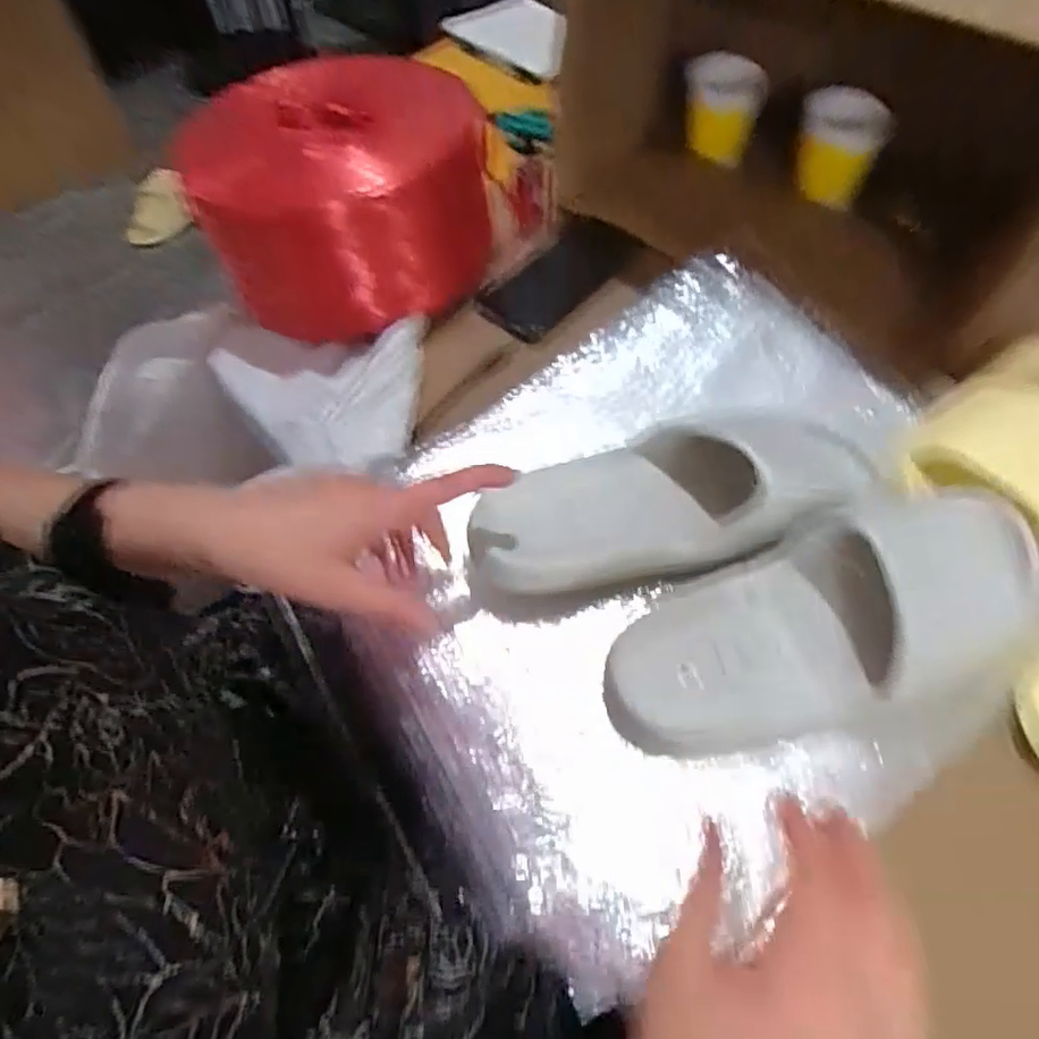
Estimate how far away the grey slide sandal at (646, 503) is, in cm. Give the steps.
Endpoints: (472, 569), (851, 443)
Physical span ≈ 25.5 cm
Span in pixels = sqrt((851 - 472)^2 + (569 - 443)^2) = 399 px
Focal length ≈ 690 px
Distance = focal length * physical span / span in pixels = 690 * 25.5 / 399 = 44.1 cm
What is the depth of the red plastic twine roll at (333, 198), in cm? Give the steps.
Endpoints: (171, 165), (486, 165)
Physical span ≈ 28.3 cm
Span in pixels = 486 - 171 = 315 px
Distance = focal length * physical span / span in pixels = 690 * 28.3 / 315 = 62.0 cm
